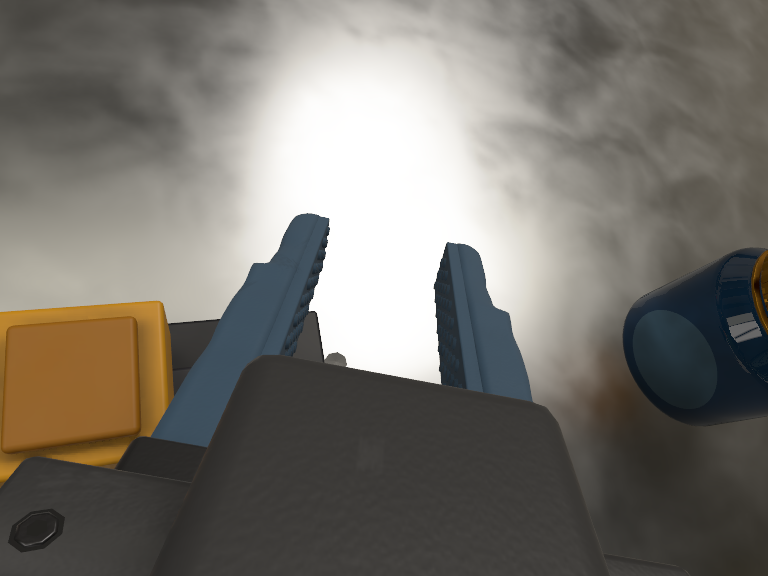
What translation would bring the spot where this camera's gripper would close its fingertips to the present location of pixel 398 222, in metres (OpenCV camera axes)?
(0.009, -0.029, 0.151)

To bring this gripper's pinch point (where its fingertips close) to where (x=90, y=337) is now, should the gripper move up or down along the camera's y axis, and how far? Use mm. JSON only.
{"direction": "down", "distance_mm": 27}

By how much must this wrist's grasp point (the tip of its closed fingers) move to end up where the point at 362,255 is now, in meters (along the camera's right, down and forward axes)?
(-0.012, -0.008, 0.135)

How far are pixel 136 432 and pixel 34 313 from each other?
5.2 centimetres

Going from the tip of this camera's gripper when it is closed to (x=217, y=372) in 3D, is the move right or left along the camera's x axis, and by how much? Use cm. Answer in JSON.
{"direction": "left", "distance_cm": 2.9}

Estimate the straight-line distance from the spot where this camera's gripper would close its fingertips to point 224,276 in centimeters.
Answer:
13.6

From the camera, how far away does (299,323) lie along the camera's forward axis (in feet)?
0.42

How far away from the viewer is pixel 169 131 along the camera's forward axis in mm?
297

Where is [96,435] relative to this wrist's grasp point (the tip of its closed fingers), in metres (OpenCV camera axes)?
(-0.085, 0.055, -0.014)

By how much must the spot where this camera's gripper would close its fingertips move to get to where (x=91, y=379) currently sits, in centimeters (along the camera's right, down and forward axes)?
(-8.9, 3.9, -0.9)

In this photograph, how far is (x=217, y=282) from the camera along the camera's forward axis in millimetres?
272

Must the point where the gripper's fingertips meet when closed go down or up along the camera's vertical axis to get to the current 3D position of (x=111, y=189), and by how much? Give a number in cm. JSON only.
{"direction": "up", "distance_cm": 4.0}

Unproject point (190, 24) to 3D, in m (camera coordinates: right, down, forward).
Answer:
(-0.122, -0.166, 0.329)

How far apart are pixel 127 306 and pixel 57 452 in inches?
1.91

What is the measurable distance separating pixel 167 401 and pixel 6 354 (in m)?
0.05

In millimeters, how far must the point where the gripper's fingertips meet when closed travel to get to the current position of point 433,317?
140

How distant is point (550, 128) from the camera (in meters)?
0.39

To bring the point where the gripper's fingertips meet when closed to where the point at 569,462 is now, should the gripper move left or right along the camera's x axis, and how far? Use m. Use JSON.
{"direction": "right", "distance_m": 0.016}

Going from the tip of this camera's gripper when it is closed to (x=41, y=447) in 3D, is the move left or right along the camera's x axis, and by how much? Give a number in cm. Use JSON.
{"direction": "left", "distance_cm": 9.8}

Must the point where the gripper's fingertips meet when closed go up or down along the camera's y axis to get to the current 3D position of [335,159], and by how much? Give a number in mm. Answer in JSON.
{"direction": "up", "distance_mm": 68}
